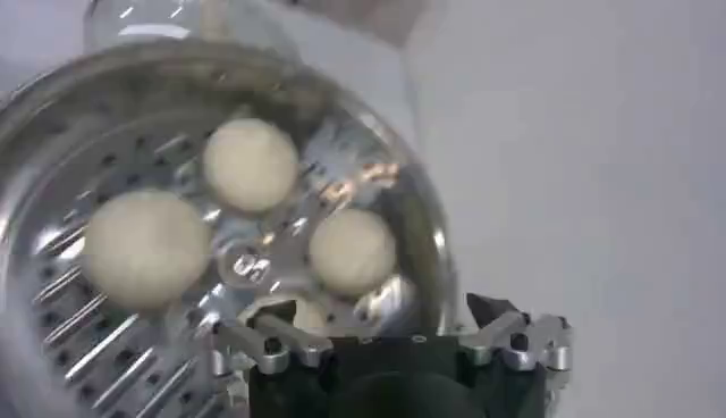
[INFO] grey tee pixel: not in the image
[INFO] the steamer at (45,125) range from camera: 0.216 metres
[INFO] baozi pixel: (252,162)
